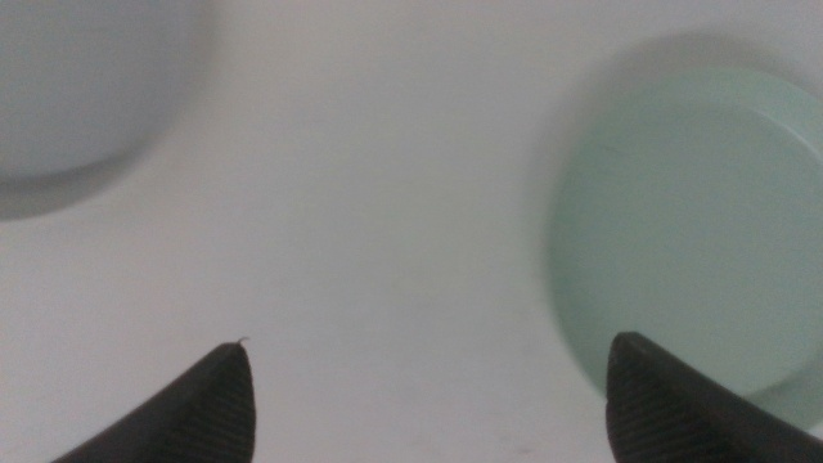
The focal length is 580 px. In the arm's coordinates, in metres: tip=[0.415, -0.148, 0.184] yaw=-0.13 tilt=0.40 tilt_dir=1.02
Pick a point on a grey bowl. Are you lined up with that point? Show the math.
Grey bowl: pixel (77, 89)
Where the gripper would land: (366, 296)
Offset right in the picture ≈ -0.129 m
Offset up in the picture ≈ 0.102 m
Picture right, in the arm's axes = (cos(yaw), sin(yaw)) = (cos(-0.13), sin(-0.13)) = (0.992, -0.130)
Picture up, in the arm's axes = (-sin(yaw), cos(yaw)) = (0.130, 0.992)
Move = offset right * picture right + offset up * picture up = -0.129 * (0.992, -0.130) + 0.102 * (0.130, 0.992) = (-0.115, 0.118) m
Target = tip + move = (0.415, -0.148) + (-0.115, 0.118) = (0.300, -0.030) m
Distance to move = sqrt((-0.115)^2 + 0.118^2) = 0.165 m
Lined up (within 0.02 m)? 0.165 >= 0.02, so no
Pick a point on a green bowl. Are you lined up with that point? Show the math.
Green bowl: pixel (696, 232)
Where the gripper would land: (366, 296)
Offset right in the picture ≈ 0.172 m
Offset up in the picture ≈ 0.026 m
Picture right, in the arm's axes = (cos(yaw), sin(yaw)) = (cos(-0.13), sin(-0.13)) = (0.992, -0.130)
Picture up, in the arm's axes = (-sin(yaw), cos(yaw)) = (0.130, 0.992)
Move = offset right * picture right + offset up * picture up = 0.172 * (0.992, -0.130) + 0.026 * (0.130, 0.992) = (0.174, 0.003) m
Target = tip + move = (0.415, -0.148) + (0.174, 0.003) = (0.589, -0.145) m
Distance to move = sqrt(0.174^2 + 0.003^2) = 0.174 m
Lined up (within 0.02 m)? 0.174 >= 0.02, so no
